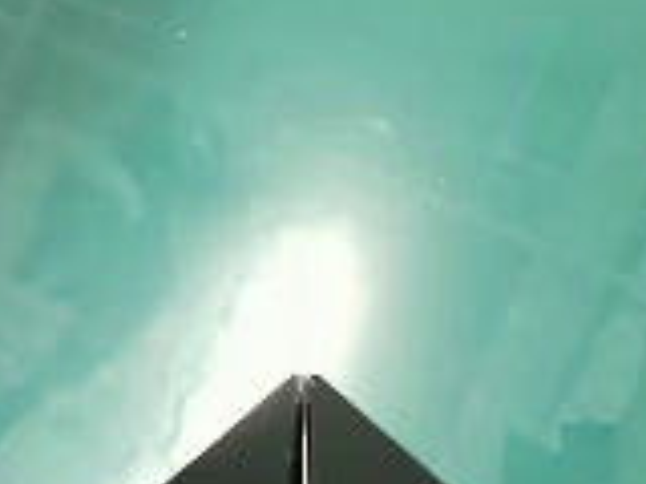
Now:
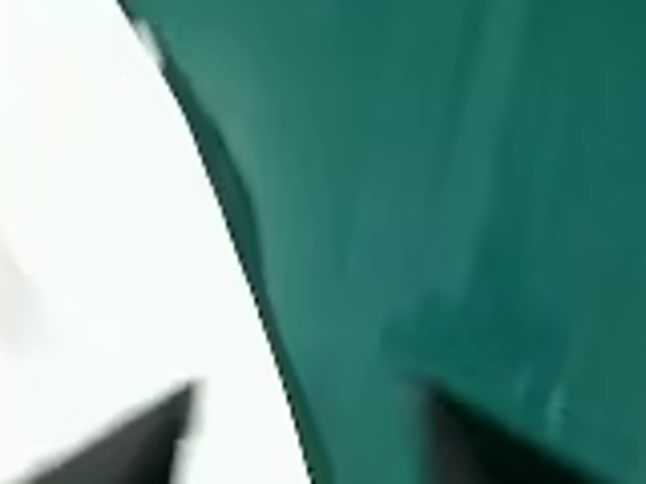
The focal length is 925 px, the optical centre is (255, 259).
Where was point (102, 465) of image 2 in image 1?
on the gripper
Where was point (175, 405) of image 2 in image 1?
on the gripper
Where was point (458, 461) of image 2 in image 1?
on the gripper
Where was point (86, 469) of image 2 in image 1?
on the gripper
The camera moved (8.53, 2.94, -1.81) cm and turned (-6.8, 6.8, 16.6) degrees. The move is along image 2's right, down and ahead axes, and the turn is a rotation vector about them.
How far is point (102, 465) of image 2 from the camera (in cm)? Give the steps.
In image 1: it moves with the camera, so can't triangulate
Depth ≈ 12.9 cm
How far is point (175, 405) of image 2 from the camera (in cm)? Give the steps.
In image 1: it moves with the camera, so can't triangulate
Depth ≈ 15.6 cm
